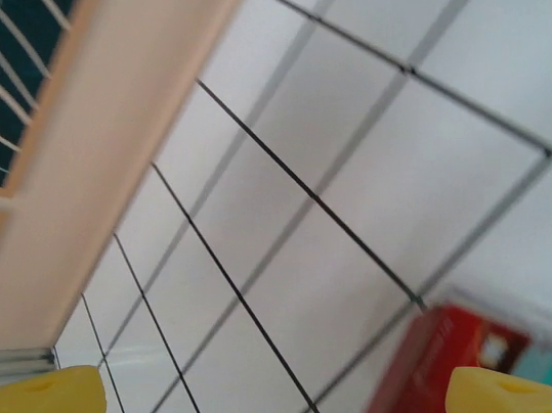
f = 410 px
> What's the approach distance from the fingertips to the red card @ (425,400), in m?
0.040 m
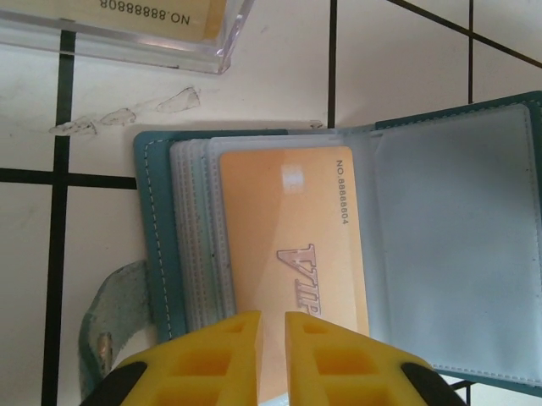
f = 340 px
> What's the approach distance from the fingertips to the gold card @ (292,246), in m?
0.034 m
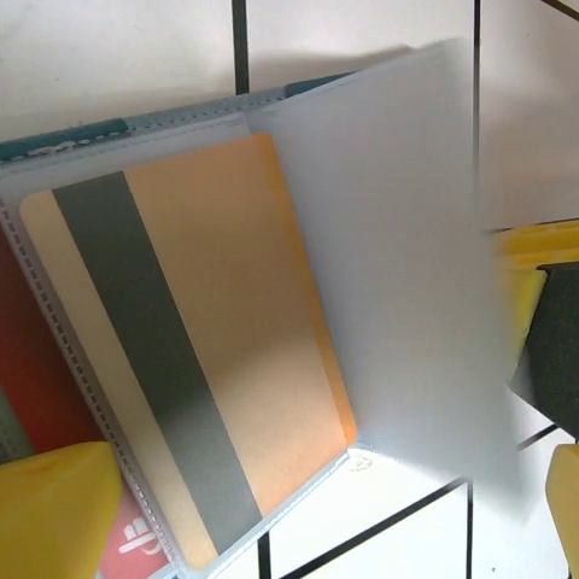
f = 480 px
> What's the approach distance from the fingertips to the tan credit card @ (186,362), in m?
0.017 m
